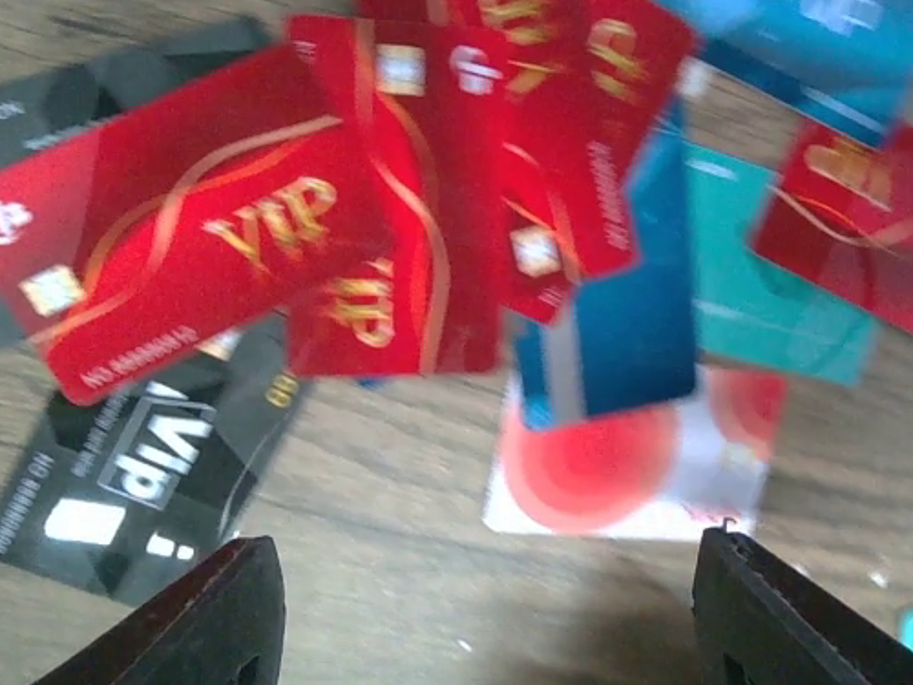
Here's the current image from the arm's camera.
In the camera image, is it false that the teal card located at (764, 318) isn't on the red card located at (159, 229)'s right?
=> yes
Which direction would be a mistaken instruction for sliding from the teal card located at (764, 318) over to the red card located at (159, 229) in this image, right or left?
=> right
